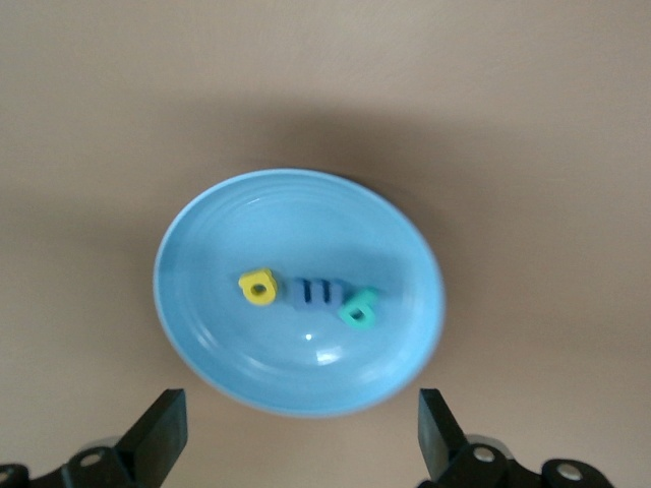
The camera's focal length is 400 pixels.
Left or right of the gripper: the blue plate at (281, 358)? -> left
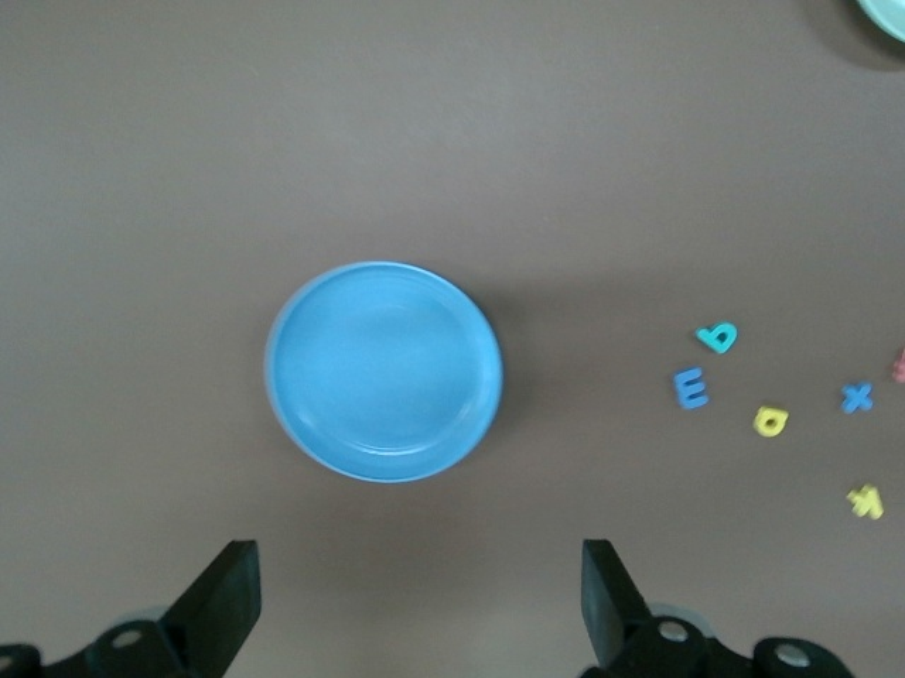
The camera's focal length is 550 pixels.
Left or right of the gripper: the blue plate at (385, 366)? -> left
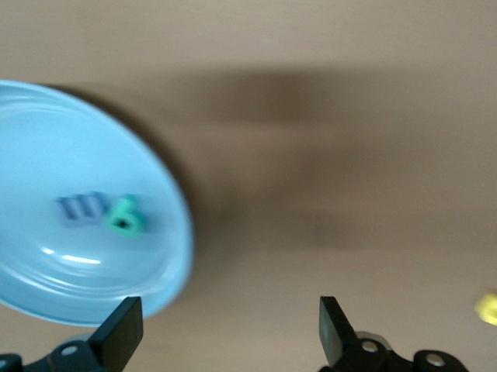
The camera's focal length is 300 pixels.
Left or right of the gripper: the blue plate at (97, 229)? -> left
